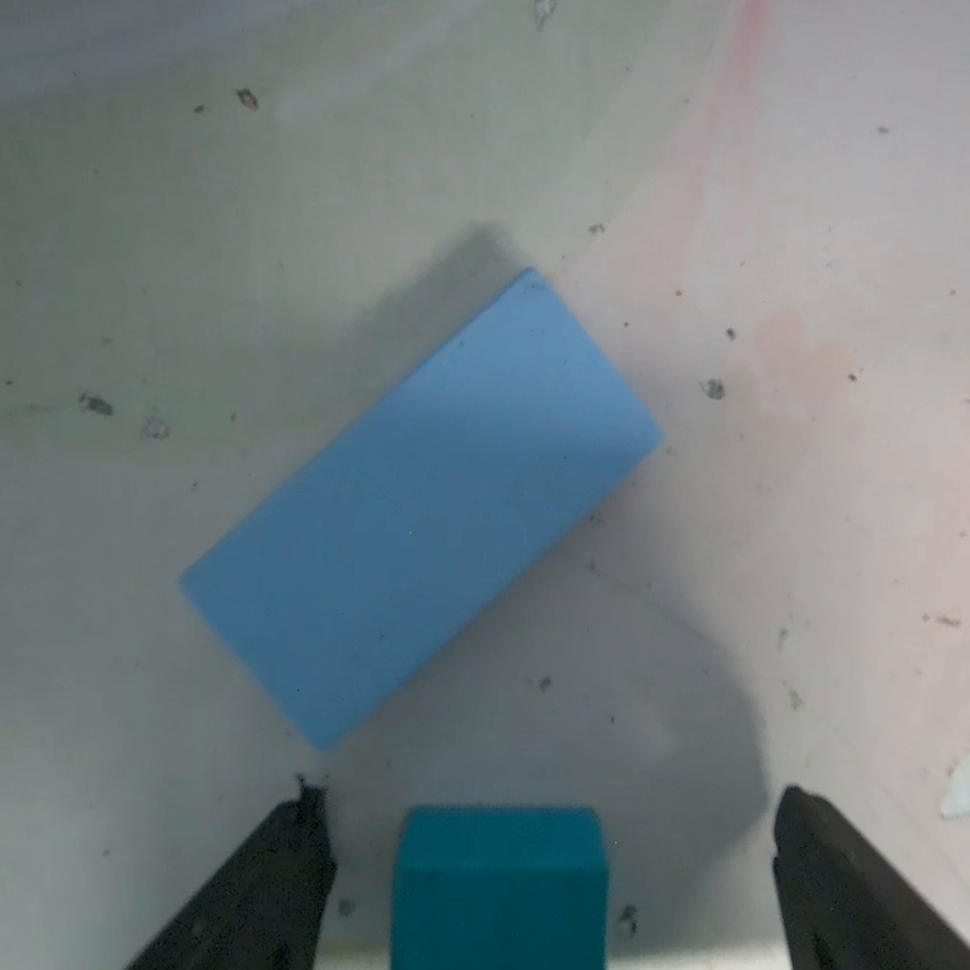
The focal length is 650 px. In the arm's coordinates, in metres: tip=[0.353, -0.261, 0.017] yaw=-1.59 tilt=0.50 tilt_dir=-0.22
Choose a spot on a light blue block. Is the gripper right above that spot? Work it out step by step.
Light blue block: at (484, 457)
Going straight down, the gripper lands at: (556, 794)
Gap right in the image: about -0.011 m
Gap up in the image: about 0.046 m
Image right, in the arm's axes = (cos(yaw), sin(yaw)) = (cos(-1.59), sin(-1.59)) = (-0.019, -1.000)
Image up, in the arm's axes = (-sin(yaw), cos(yaw)) = (1.000, -0.019)
Move = gap right * image right + gap up * image up = -0.011 * (-0.019, -1.000) + 0.046 * (1.000, -0.019) = (0.046, 0.010) m
Goal = tip + move = (0.353, -0.261) + (0.046, 0.010) = (0.399, -0.251) m
Length of the move = sqrt(0.046^2 + 0.010^2) = 0.047 m
Lined up (within 0.02 m)? 0.047 >= 0.02, so no
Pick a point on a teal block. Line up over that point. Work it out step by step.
Teal block: at (503, 876)
Going straight down, the gripper lands at: (556, 794)
Gap right in the image: about -0.008 m
Gap up in the image: about -0.003 m
Image right, in the arm's axes = (cos(yaw), sin(yaw)) = (cos(-1.59), sin(-1.59)) = (-0.019, -1.000)
Image up, in the arm's axes = (-sin(yaw), cos(yaw)) = (1.000, -0.019)
Move = gap right * image right + gap up * image up = -0.008 * (-0.019, -1.000) + (-0.003) * (1.000, -0.019) = (-0.003, 0.008) m
Goal = tip + move = (0.353, -0.261) + (-0.003, 0.008) = (0.350, -0.253) m
Length of the move = sqrt((-0.003)^2 + 0.008^2) = 0.009 m
Already lined up (within 0.02 m)? 0.009 < 0.02, so yes
